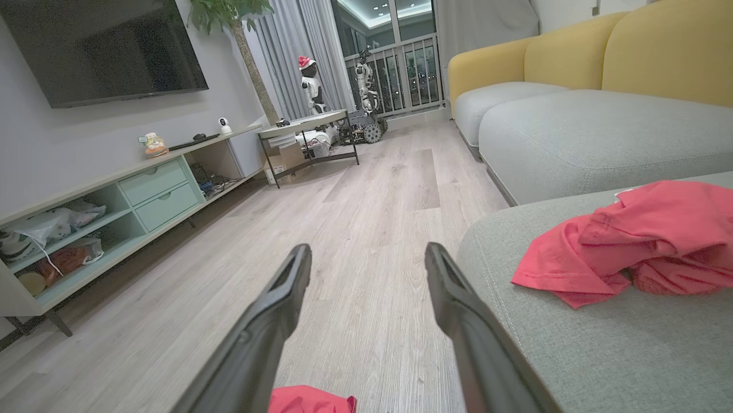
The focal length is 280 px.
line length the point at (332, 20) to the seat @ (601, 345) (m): 4.0
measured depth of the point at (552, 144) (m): 0.8
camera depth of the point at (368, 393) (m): 0.6
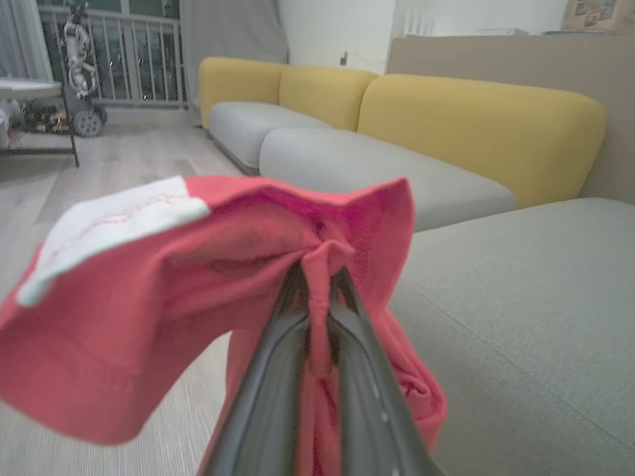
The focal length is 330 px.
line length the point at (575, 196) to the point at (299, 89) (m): 2.0
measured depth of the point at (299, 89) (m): 2.4
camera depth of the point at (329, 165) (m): 1.2
